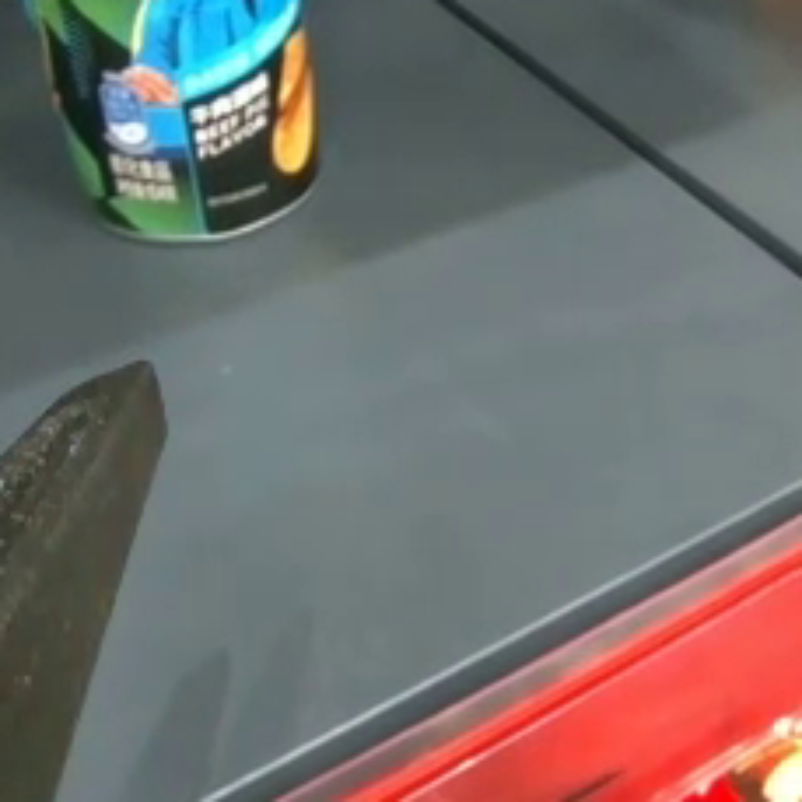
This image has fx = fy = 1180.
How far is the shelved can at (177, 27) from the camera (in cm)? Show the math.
Actual size ≈ 6.0 cm
Endpoints: (43, 43), (303, 13)
Size in pixels = √((303 - 43)² + (43 - 13)²) = 262 px
Depth = focal length · actual size / size in pixels = 1180 · 6.0 / 262 = 27.0 cm
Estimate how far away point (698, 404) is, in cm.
26.4
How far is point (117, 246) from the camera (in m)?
0.30
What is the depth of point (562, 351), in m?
0.28
